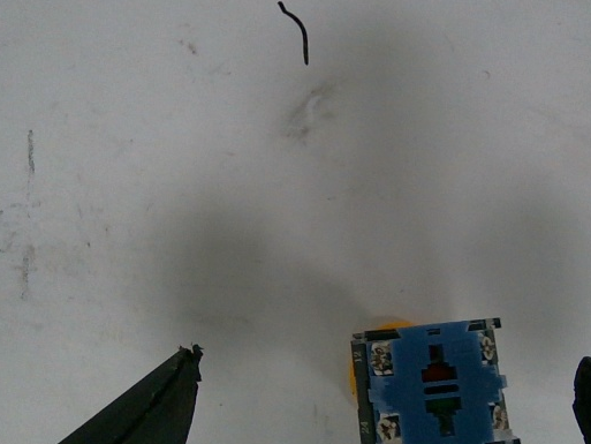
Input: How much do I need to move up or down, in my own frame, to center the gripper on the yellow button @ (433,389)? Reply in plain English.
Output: That's 8mm down, gripper frame.
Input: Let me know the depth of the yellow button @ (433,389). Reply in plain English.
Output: About 103mm.
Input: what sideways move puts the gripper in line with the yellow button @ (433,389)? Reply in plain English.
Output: Around 12mm to the right.
